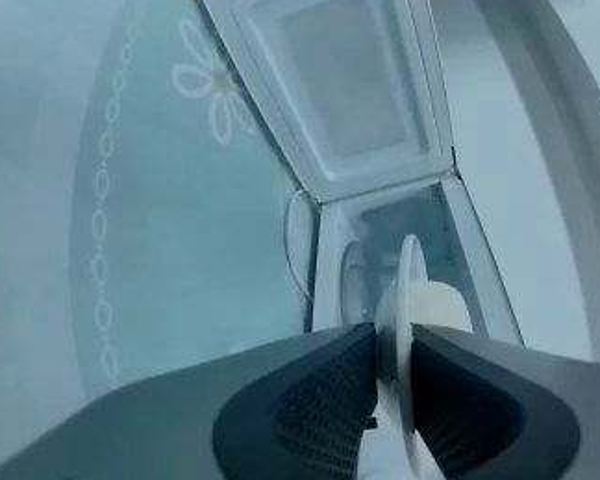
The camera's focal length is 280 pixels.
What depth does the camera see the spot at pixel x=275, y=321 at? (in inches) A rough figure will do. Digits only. 13
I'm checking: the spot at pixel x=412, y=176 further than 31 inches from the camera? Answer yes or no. no
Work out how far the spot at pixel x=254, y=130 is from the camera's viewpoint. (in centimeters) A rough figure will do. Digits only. 37
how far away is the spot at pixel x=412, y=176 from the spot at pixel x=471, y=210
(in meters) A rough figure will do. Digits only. 0.11
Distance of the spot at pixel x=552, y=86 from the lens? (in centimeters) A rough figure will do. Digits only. 55
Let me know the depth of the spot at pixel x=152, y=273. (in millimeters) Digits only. 213
